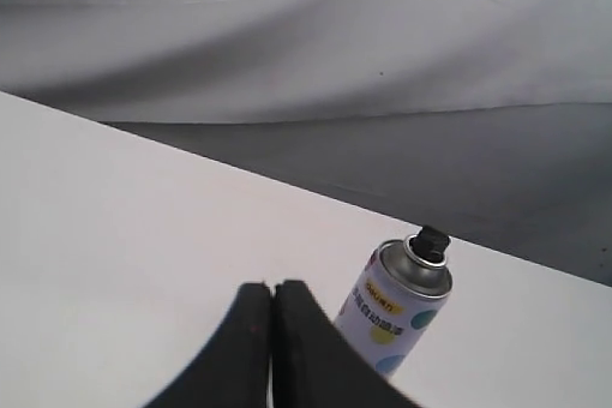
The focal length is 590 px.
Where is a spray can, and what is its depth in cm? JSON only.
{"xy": [401, 305], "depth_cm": 40.2}
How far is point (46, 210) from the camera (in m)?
0.535
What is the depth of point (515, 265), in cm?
72.1
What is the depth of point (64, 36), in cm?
85.1
